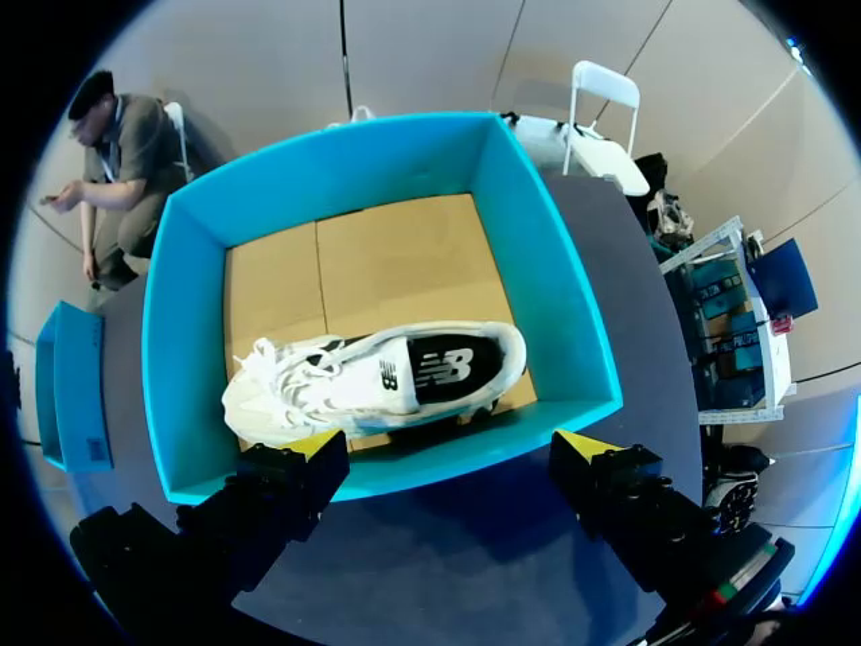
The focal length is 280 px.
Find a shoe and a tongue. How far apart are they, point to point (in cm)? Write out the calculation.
Shoe: pixel (408, 376), depth ≈ 18.7 cm
Tongue: pixel (374, 382), depth ≈ 19.0 cm
Gap in the image plane ≈ 2.5 cm
Depth gap = 19.0 − 18.7 = 0.3 cm
Straight-line distance = √(gap in the image plane² + depth gap²) = √(2.5² + 0.3²) = 2.5 cm
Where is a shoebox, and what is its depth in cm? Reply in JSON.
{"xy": [486, 249], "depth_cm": 34.0}
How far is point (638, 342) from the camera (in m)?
0.35
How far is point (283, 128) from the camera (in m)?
0.95
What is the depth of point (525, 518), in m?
0.27
